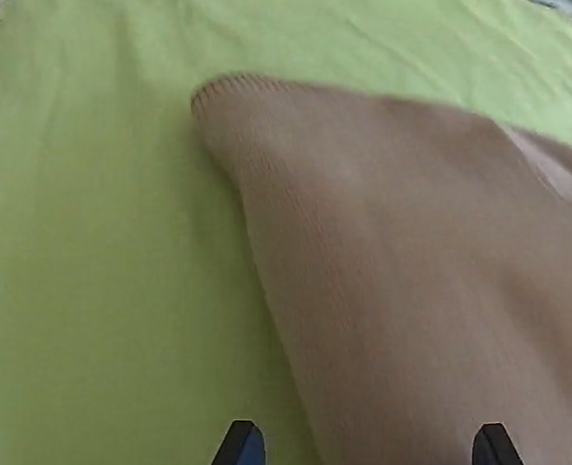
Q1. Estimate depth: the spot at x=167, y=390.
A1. 18.8 cm

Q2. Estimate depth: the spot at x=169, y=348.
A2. 20.1 cm

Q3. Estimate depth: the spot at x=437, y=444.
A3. 12.9 cm

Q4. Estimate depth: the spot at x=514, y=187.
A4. 23.9 cm

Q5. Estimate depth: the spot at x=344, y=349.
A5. 15.4 cm

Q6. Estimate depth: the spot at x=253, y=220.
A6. 20.6 cm

